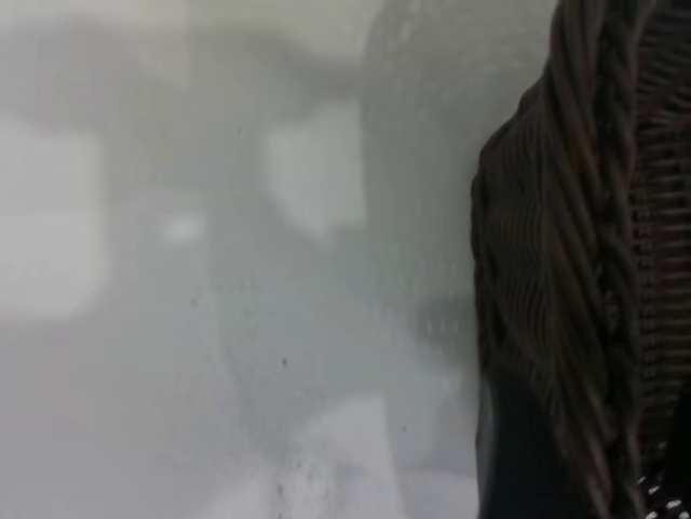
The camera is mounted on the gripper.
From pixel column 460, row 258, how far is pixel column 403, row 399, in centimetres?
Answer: 5.4
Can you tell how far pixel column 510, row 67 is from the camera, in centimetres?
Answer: 23.3
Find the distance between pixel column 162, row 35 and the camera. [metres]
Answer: 0.195
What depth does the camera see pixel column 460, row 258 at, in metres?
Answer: 0.236
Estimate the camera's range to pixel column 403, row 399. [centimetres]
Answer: 23.5
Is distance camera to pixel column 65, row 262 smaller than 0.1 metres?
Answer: No.
